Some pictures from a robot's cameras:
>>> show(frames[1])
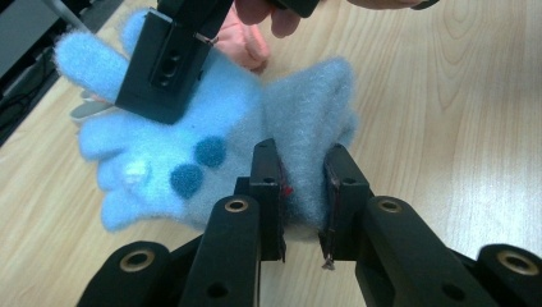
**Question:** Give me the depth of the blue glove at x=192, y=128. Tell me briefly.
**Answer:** Somewhere near 118 millimeters.

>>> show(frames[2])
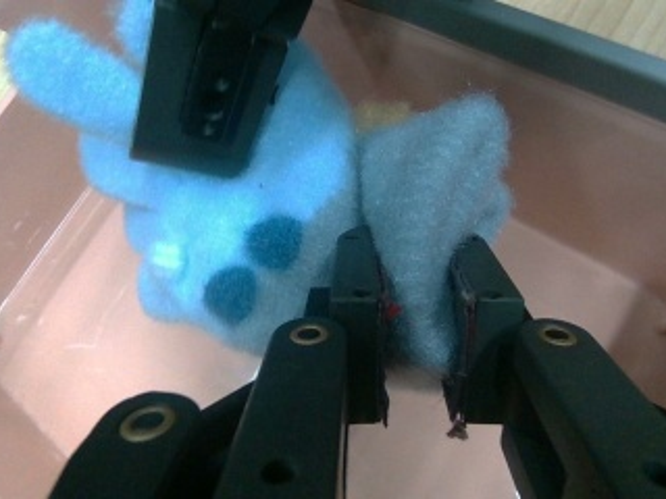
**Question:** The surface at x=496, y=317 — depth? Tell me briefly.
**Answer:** The camera is 73 millimeters from the surface at x=496, y=317.

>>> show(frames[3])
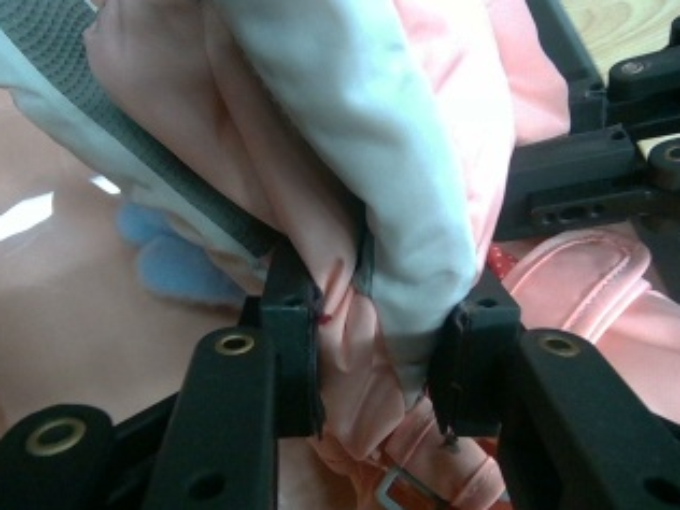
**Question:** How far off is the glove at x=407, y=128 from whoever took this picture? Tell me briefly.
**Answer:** Roughly 63 millimeters.

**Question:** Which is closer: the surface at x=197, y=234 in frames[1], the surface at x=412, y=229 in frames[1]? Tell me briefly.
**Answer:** the surface at x=412, y=229 in frames[1]

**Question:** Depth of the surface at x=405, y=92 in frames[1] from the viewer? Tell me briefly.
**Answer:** 224 millimeters from the camera.

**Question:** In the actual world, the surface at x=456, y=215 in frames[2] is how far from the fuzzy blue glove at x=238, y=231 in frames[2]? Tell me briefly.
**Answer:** Roughly 44 millimeters.

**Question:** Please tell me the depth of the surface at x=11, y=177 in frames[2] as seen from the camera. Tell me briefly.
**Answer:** The surface at x=11, y=177 in frames[2] sits about 195 millimeters away.

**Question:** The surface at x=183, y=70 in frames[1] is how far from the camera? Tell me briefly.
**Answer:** Somewhere near 101 millimeters.

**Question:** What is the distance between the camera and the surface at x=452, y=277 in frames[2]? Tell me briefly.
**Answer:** 84 millimeters.

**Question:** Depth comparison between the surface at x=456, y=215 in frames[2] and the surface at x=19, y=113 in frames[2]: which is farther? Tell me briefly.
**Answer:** The surface at x=19, y=113 in frames[2], I'd say.

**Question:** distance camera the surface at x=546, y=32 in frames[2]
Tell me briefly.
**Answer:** 89 millimeters from the camera.

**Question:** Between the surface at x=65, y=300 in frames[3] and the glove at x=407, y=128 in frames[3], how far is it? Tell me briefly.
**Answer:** Close to 131 millimeters.

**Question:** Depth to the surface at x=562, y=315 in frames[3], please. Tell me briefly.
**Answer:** 101 millimeters, roughly.

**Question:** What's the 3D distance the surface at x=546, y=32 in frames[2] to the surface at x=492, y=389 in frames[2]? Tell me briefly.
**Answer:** The distance is about 72 millimeters.

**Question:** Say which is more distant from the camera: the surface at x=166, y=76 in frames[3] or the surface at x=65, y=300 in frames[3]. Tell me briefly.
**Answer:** The surface at x=65, y=300 in frames[3], it's more distant.

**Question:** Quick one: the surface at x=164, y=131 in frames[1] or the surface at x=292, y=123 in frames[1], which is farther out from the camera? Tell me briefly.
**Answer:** The surface at x=164, y=131 in frames[1].

